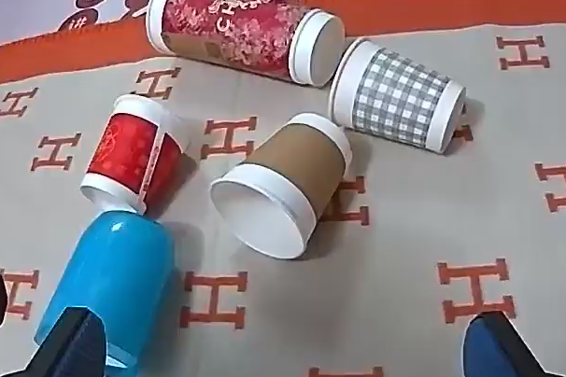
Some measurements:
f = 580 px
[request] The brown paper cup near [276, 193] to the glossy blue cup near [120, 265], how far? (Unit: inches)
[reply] 4.4 inches
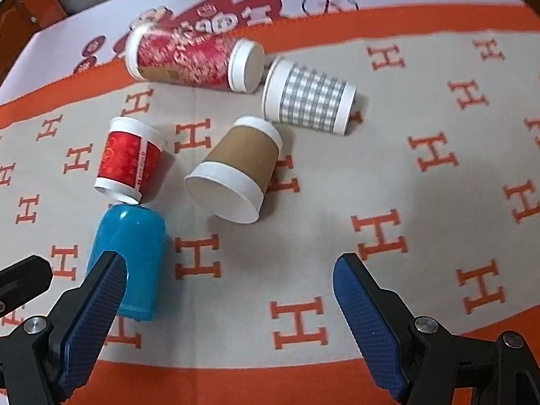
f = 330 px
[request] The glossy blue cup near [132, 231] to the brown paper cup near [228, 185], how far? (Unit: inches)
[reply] 4.0 inches
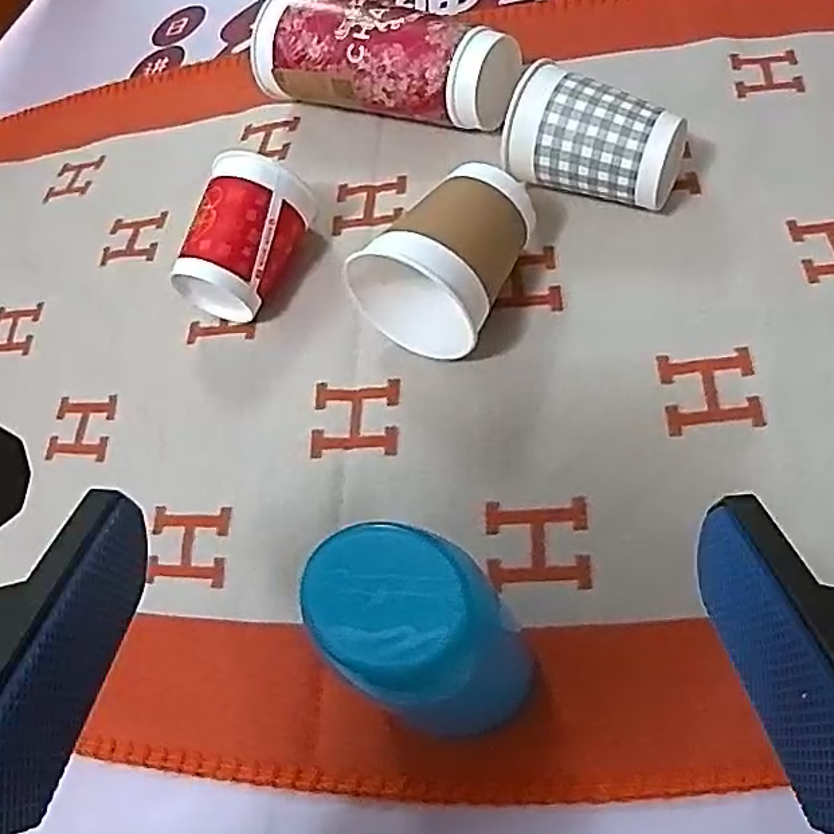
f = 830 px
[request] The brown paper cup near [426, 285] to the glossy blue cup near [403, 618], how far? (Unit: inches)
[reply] 7.6 inches
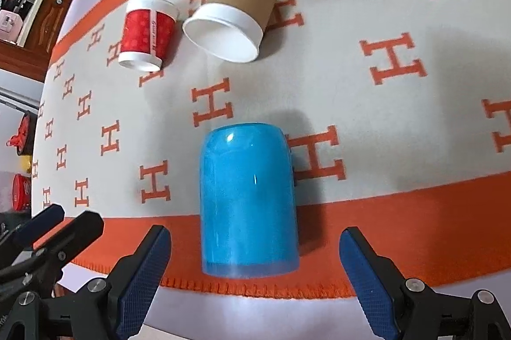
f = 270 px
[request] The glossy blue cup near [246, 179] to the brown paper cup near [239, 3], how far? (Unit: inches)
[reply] 5.8 inches
